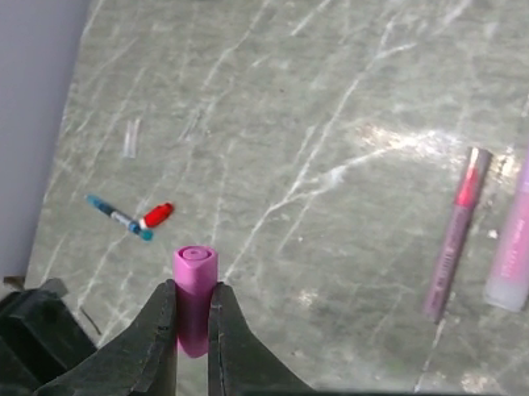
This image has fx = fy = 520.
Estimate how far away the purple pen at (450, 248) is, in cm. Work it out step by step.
Physical size ≈ 11.7 cm
Endpoints: (429, 317), (481, 149)
Size in pixels = √((481 − 429)² + (317 − 149)²) = 176 px
Depth = focal length × physical size / size in pixels = 520 × 11.7 / 176 = 34.6 cm
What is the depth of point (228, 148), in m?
0.477
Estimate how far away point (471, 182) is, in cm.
33.7
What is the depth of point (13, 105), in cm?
63.7
